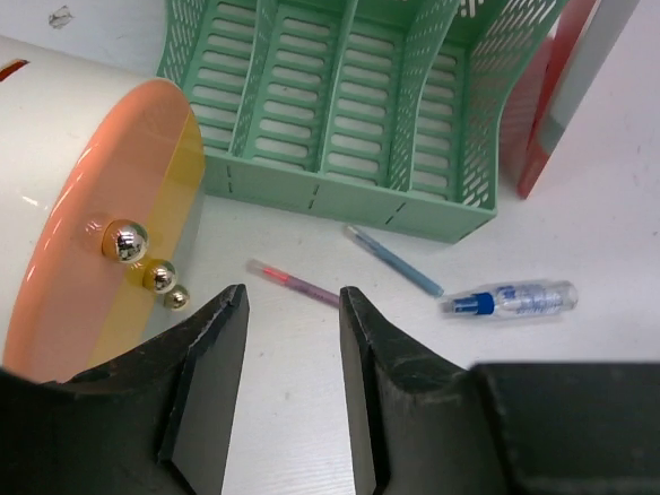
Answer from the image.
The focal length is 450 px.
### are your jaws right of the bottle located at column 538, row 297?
no

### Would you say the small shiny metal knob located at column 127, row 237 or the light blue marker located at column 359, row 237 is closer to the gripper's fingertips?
the small shiny metal knob

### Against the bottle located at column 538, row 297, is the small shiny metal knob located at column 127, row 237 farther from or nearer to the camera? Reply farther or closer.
closer

